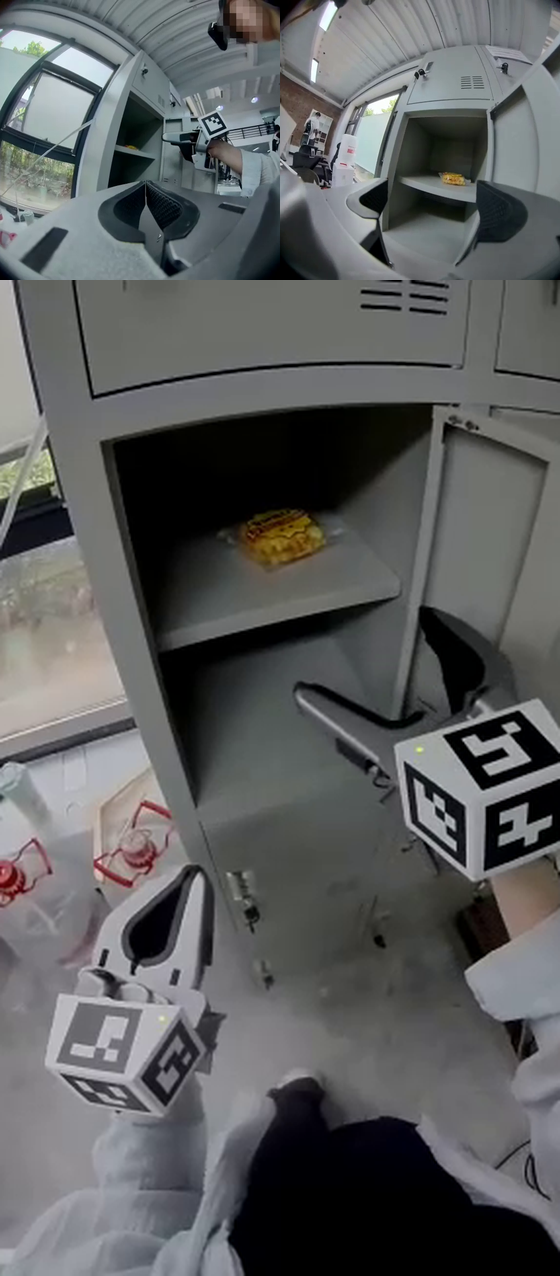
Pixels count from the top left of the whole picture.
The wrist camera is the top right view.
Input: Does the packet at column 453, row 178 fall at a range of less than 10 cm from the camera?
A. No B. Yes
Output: A. No
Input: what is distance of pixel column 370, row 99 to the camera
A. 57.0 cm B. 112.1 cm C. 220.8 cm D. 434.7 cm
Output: C. 220.8 cm
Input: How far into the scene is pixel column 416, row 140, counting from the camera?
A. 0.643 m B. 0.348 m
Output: B. 0.348 m
